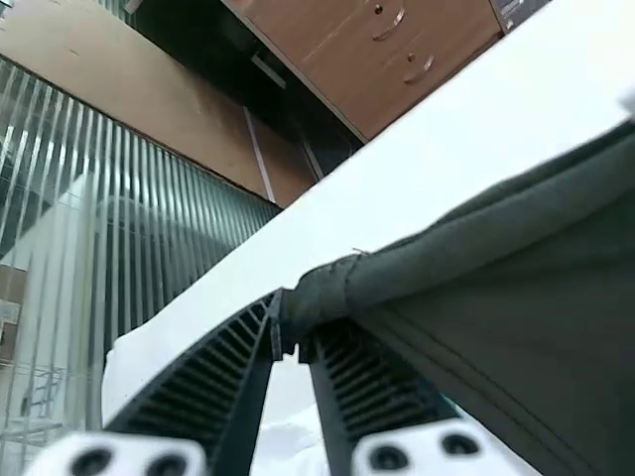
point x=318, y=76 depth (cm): 137
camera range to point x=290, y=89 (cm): 194
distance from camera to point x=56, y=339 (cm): 72
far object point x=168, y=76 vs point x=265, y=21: point x=168, y=76
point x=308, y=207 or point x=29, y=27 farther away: point x=29, y=27
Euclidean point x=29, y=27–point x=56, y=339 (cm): 78
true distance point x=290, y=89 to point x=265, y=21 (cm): 72
